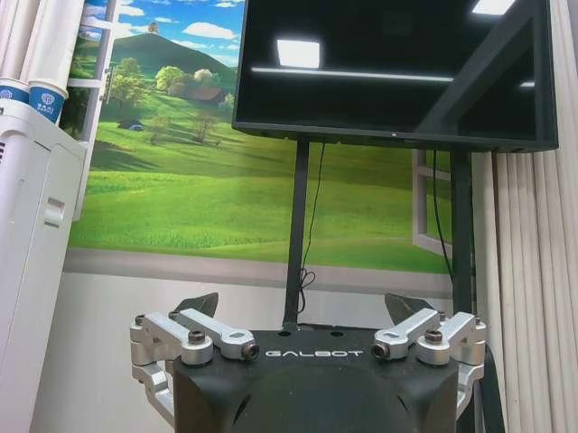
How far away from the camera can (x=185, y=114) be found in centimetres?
130.6

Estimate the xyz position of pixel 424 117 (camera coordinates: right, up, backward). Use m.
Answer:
(0.416, 0.302, -1.043)

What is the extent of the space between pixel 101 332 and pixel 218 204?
0.570 m

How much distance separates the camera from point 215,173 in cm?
126.4

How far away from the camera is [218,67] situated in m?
1.346

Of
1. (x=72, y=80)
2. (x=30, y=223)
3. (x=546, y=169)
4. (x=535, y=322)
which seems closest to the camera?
(x=30, y=223)

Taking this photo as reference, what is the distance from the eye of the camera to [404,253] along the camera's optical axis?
122.0 cm

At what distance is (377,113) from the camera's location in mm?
1047

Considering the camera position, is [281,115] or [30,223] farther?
[281,115]

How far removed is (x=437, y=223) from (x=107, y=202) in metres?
1.161

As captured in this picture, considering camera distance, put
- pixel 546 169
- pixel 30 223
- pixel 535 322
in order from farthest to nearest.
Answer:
pixel 546 169 → pixel 535 322 → pixel 30 223

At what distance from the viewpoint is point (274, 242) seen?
122.0 centimetres

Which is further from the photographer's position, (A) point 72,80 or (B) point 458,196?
(A) point 72,80

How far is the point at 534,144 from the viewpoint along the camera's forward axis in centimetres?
102.3

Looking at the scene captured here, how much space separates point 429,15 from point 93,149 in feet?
4.013

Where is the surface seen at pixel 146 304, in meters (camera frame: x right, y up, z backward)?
(-0.458, -0.284, -1.173)

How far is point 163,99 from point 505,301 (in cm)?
134.4

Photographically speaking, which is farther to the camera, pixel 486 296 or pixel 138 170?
pixel 138 170

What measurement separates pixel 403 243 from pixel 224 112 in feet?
2.626

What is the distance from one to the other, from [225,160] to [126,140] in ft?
1.210

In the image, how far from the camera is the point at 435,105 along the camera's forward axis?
1.049 meters

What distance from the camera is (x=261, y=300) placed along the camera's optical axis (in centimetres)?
118.2

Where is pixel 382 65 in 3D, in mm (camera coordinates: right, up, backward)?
(299, 471, -1074)
